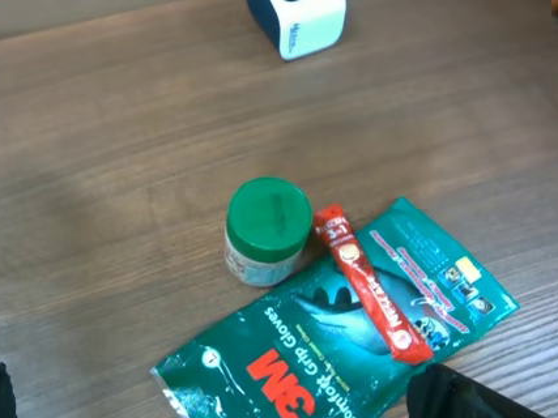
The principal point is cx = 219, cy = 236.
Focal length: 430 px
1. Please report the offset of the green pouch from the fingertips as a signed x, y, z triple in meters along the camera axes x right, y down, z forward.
(0.054, 0.080, 0.240)
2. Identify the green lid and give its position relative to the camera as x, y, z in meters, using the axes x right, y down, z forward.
(0.041, -0.017, 0.326)
